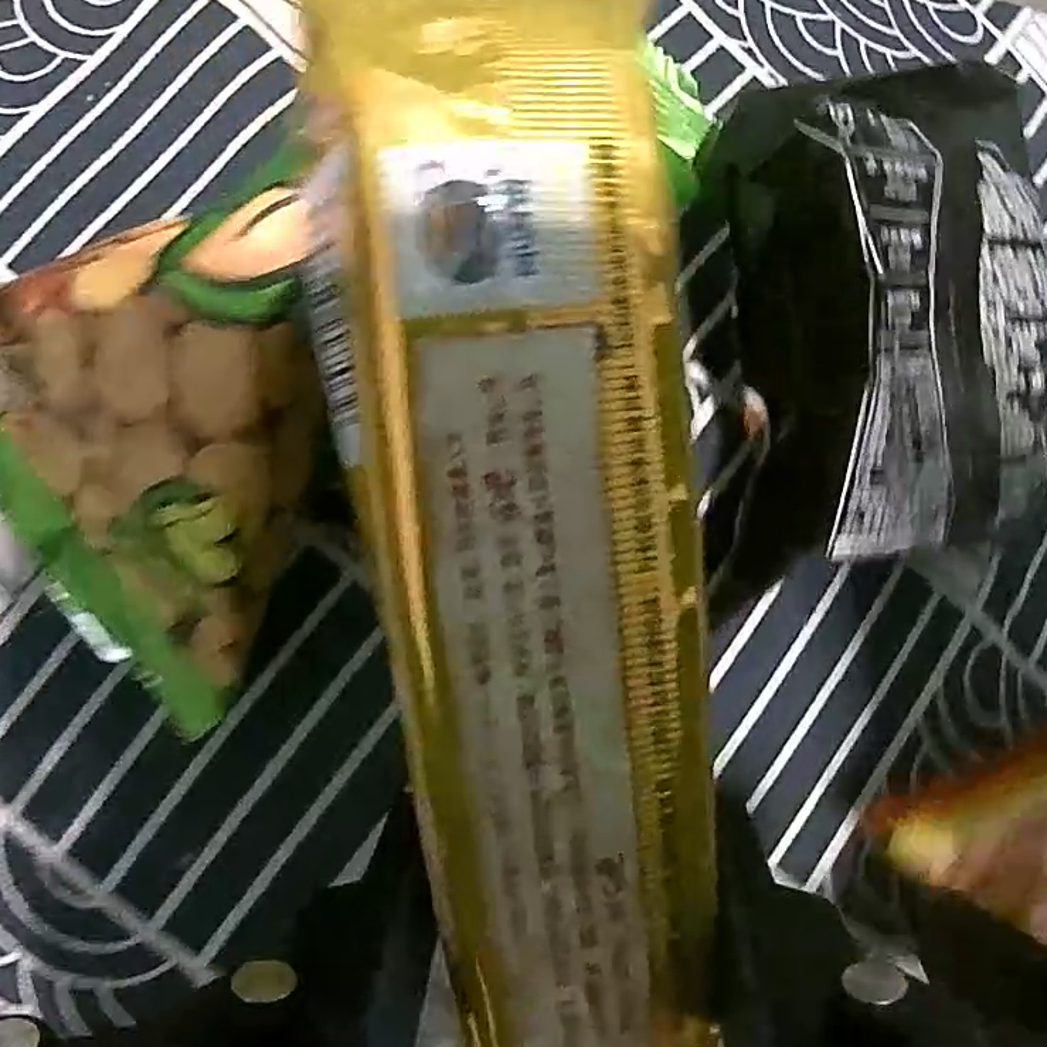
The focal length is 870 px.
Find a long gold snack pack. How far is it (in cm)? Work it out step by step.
Position in the image: (533, 547)
Endpoints: (392, 668), (703, 651)
Span in pixels = √((703 − 392)² + (668 − 651)²) = 311 px
True span ≈ 3.2 cm
Distance from the camera = focal length × true span ÷ span in pixels = 870 × 3.2 ÷ 311 = 9.0 cm
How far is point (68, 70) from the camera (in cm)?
13.3
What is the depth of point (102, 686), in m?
0.13
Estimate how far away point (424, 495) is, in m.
0.08
